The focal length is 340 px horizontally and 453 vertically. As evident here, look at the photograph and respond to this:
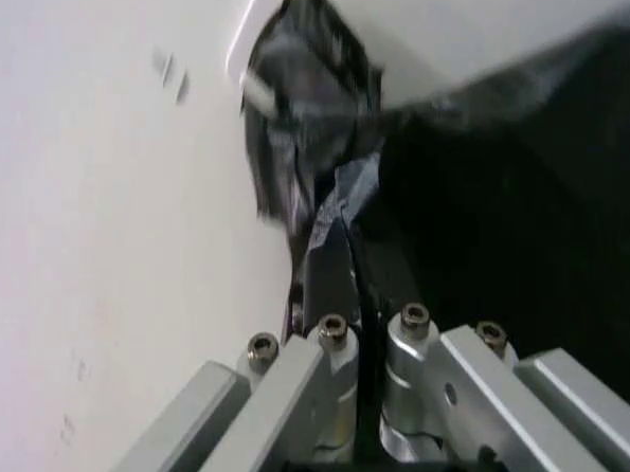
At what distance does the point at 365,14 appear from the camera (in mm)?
164

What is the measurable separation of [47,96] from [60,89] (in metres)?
0.018

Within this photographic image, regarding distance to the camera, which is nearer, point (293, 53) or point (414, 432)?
point (414, 432)

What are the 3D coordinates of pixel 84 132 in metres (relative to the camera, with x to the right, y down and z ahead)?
(-0.174, -0.059, 0.256)

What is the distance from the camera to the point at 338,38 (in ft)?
0.440

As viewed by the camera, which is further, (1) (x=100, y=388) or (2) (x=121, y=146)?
(1) (x=100, y=388)

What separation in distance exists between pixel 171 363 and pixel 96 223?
10.9 centimetres

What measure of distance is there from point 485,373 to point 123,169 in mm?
261

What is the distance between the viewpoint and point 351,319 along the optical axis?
0.318 feet

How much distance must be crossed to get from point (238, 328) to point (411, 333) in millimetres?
191

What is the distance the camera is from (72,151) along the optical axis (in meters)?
0.267

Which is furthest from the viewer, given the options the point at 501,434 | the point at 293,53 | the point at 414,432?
the point at 293,53

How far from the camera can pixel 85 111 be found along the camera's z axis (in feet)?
0.818

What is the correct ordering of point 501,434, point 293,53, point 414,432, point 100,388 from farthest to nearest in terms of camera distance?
point 100,388 → point 293,53 → point 414,432 → point 501,434

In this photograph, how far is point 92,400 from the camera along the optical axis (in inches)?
14.85

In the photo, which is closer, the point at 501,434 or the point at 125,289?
the point at 501,434

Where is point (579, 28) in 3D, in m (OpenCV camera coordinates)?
(0.107, -0.063, 0.137)

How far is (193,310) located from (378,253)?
0.196m

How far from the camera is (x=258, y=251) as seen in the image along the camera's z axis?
230mm

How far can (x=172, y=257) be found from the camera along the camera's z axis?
263 millimetres

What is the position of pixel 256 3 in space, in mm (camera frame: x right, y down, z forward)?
(-31, -92, 180)

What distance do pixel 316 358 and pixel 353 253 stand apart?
50mm

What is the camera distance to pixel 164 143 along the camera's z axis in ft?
0.761
